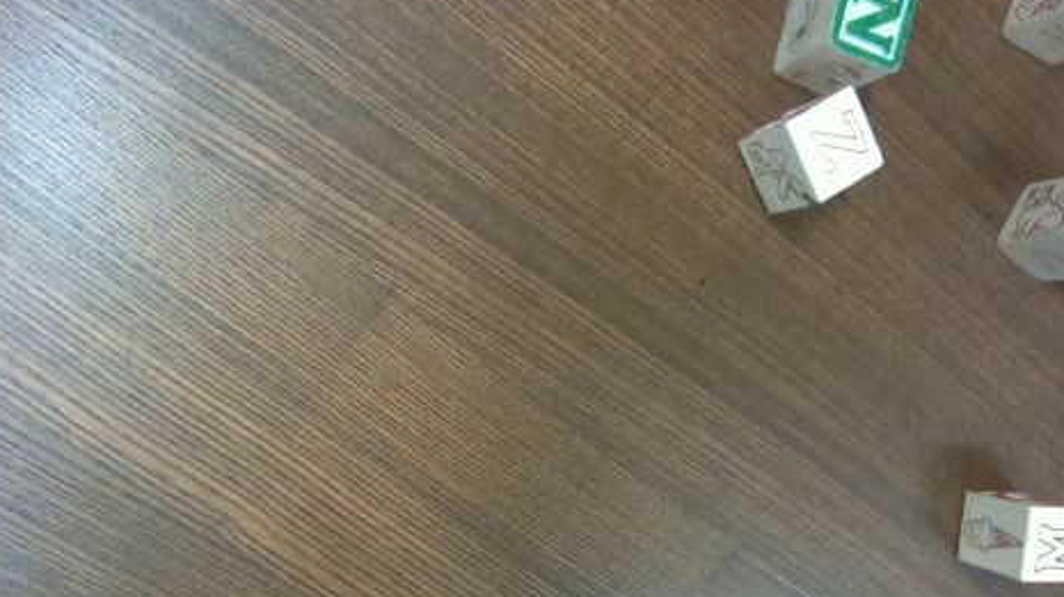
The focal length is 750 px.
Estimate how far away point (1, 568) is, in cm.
23.6
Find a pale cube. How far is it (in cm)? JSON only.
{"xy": [1026, 534], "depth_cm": 28.4}
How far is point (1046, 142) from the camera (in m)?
0.305
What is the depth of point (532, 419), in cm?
26.9
